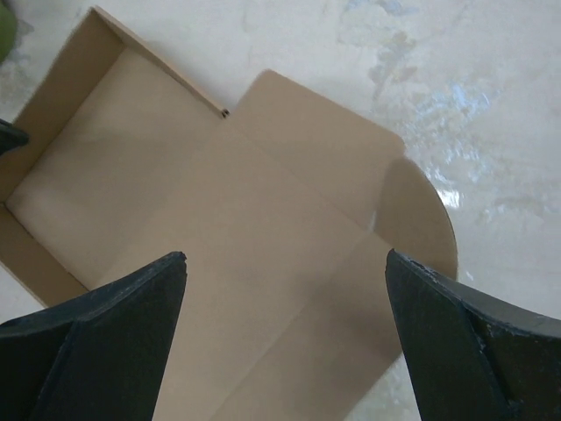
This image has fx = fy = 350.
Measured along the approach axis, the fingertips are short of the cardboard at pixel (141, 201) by 18.1 cm.
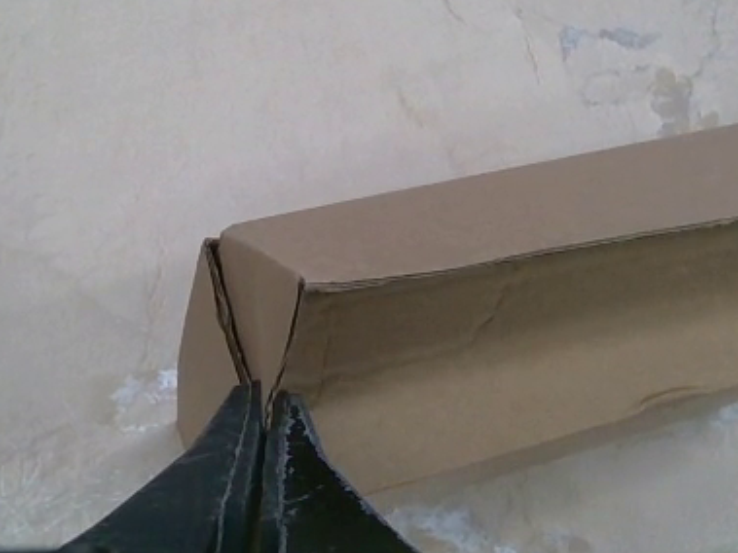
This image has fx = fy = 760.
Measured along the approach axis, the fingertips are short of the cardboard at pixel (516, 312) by 2.4 cm.
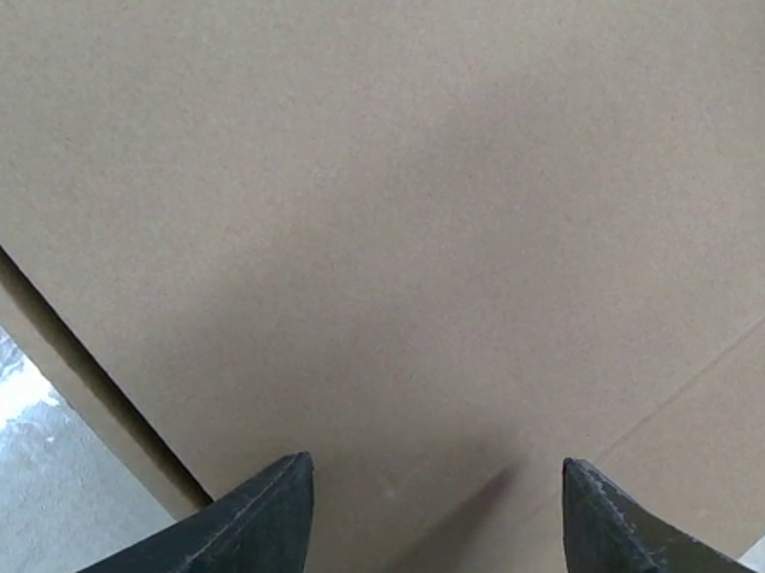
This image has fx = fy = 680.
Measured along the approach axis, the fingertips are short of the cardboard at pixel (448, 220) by 4.9 cm.
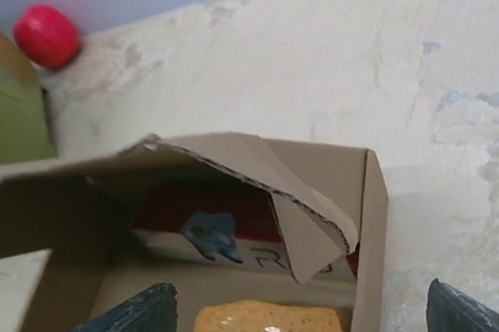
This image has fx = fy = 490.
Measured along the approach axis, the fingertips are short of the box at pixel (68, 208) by 18.2 cm.
